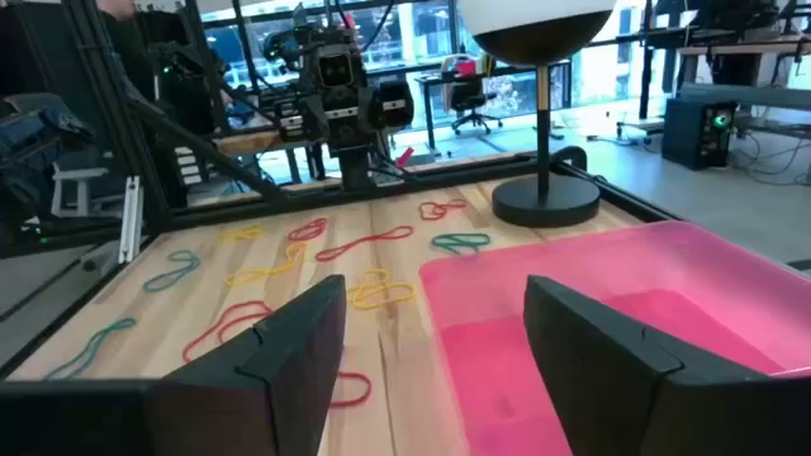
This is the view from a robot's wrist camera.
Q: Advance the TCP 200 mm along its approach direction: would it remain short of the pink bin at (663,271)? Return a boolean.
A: True
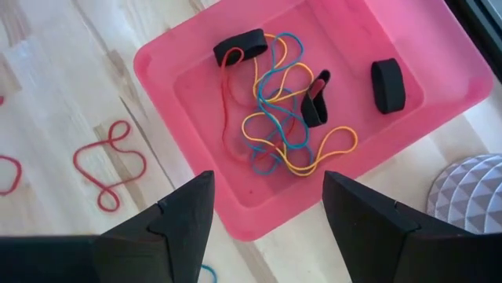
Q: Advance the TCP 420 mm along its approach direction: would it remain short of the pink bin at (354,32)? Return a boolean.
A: False
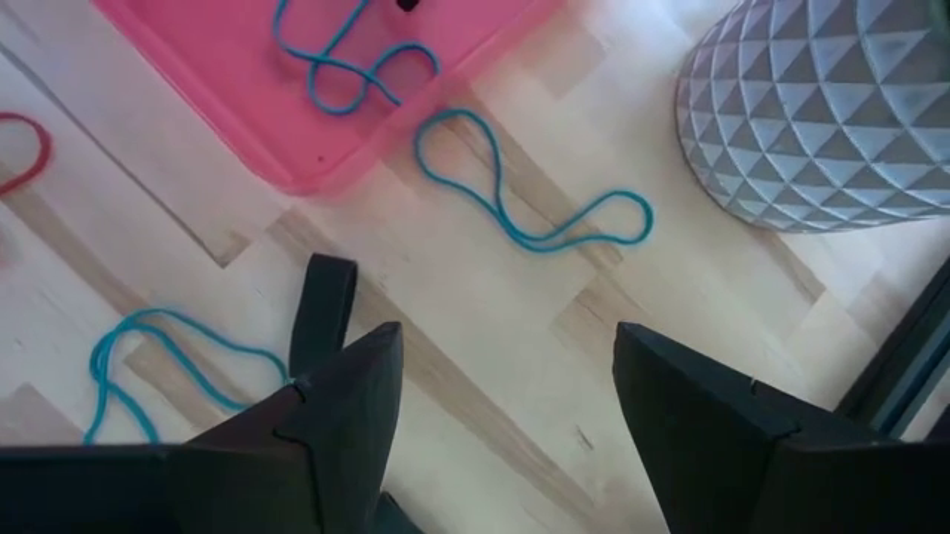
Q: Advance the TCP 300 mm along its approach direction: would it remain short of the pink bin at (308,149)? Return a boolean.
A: False
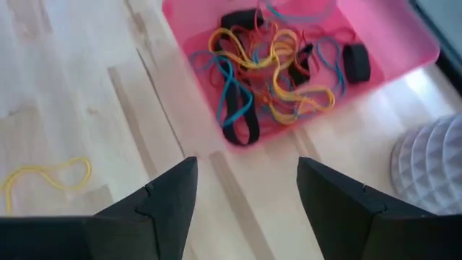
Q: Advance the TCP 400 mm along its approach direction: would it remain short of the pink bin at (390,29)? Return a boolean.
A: False
